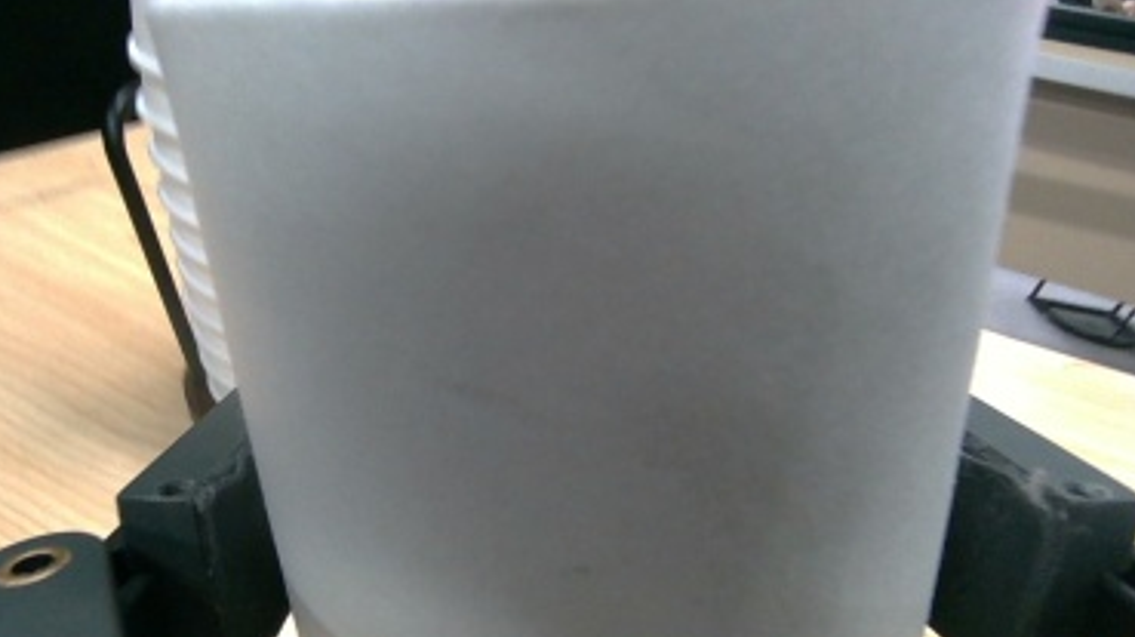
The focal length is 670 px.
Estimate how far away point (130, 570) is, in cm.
6.7
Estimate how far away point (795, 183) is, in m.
0.04
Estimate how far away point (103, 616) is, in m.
0.06
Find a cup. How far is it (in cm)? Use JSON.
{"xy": [622, 349], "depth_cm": 4.2}
